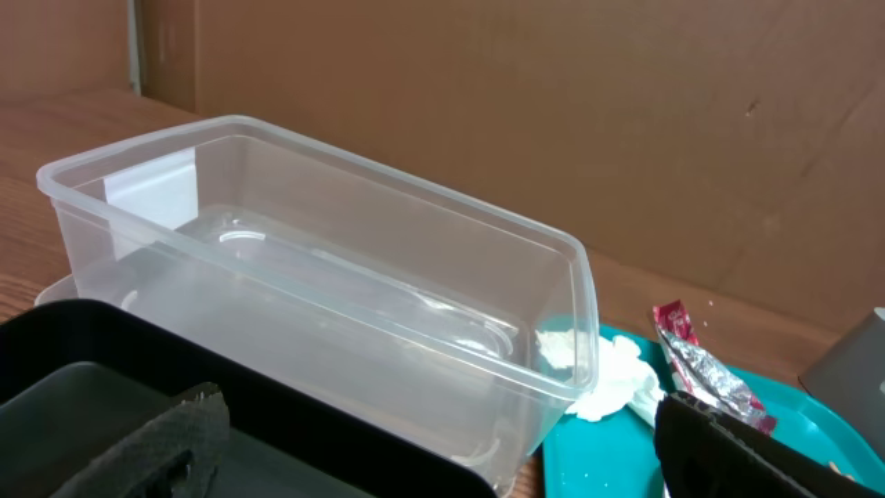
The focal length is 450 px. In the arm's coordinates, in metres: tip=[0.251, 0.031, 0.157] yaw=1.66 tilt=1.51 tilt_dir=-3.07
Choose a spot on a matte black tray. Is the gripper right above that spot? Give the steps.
Matte black tray: at (103, 360)
Spot straight below the gripper: below the picture
Gap right in the picture ~ -0.158 m
Gap up in the picture ~ 0.128 m
Picture right, in the arm's axes = (cos(yaw), sin(yaw)) = (cos(1.66), sin(1.66)) = (-0.089, 0.996)
Picture up, in the arm's axes = (-sin(yaw), cos(yaw)) = (-0.996, -0.089)
Move = gap right * picture right + gap up * picture up = -0.158 * (-0.089, 0.996) + 0.128 * (-0.996, -0.089) = (-0.113, -0.169) m
New position = tip + move = (0.251, 0.031) + (-0.113, -0.169) = (0.138, -0.138) m
Distance to move = sqrt((-0.113)**2 + (-0.169)**2) = 0.203 m
Lined up (within 0.02 m)? 0.203 >= 0.02, so no
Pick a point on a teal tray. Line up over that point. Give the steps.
Teal tray: at (600, 461)
Spot straight below the gripper: below the picture
Gap right in the picture ~ 0.163 m
Gap up in the picture ~ 0.129 m
Picture right, in the arm's axes = (cos(yaw), sin(yaw)) = (cos(1.66), sin(1.66)) = (-0.089, 0.996)
Picture up, in the arm's axes = (-sin(yaw), cos(yaw)) = (-0.996, -0.089)
Move = gap right * picture right + gap up * picture up = 0.163 * (-0.089, 0.996) + 0.129 * (-0.996, -0.089) = (-0.143, 0.151) m
New position = tip + move = (0.251, 0.031) + (-0.143, 0.151) = (0.108, 0.182) m
Distance to move = sqrt((-0.143)**2 + 0.151**2) = 0.208 m
Already lined up (within 0.02 m)? 0.208 >= 0.02, so no
